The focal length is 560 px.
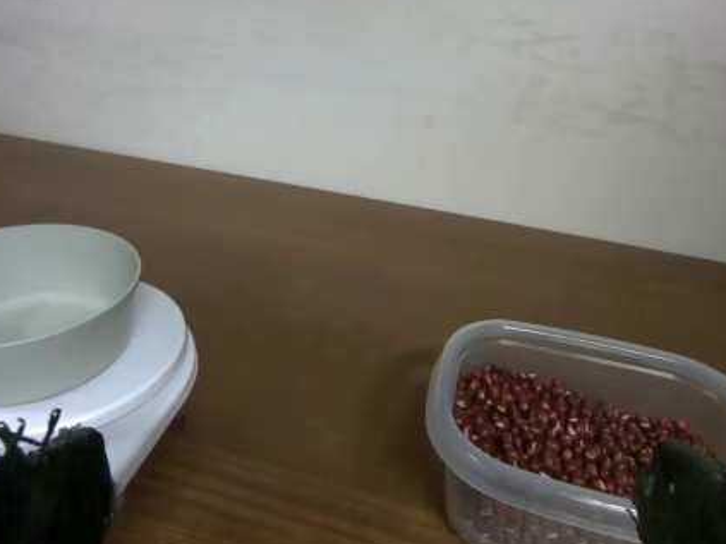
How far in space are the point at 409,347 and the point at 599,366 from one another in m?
0.14

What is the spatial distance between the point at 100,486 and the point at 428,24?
0.54 metres

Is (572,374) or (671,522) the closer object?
(671,522)

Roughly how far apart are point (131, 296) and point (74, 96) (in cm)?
48.6

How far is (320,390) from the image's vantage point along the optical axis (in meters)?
0.36

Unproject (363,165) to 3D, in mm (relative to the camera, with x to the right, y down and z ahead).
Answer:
(1, -120, 627)

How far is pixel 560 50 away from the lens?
524 millimetres

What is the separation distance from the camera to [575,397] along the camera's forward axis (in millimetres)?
298

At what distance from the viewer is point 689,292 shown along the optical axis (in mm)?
516

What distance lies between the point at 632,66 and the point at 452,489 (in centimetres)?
44.5

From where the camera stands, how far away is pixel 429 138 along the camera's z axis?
1.949 ft

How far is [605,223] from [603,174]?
57mm

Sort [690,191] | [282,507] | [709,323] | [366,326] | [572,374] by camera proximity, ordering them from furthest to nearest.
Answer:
[690,191]
[709,323]
[366,326]
[572,374]
[282,507]

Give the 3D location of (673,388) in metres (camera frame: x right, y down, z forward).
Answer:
(0.168, 0.063, 0.294)

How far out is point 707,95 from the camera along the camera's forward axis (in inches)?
20.12

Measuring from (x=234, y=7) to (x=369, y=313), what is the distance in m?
0.36

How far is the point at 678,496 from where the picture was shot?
84 mm

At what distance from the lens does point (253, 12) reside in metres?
0.58

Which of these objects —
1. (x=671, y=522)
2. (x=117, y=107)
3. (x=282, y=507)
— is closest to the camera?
(x=671, y=522)

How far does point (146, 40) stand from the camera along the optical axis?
0.62 metres

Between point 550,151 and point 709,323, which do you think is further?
point 550,151

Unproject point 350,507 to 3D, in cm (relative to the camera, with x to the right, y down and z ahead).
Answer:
(-0.6, 12.1, 28.9)

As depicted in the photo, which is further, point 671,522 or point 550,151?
point 550,151
